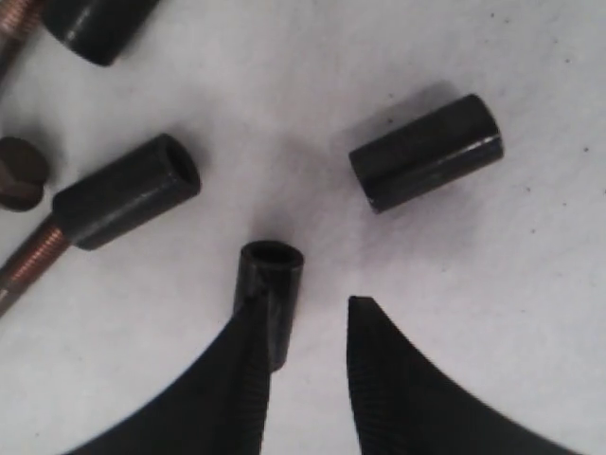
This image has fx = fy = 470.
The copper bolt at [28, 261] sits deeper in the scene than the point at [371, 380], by 39 mm.
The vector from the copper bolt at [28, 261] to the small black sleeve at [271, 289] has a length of 66 mm.
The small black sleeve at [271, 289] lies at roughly 127 mm from the camera.
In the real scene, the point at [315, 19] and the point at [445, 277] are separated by 82 mm, point to point.
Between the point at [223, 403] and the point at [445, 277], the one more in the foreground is the point at [223, 403].
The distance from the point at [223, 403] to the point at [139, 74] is 88 mm.
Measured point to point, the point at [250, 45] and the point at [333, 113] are 28 mm apart.
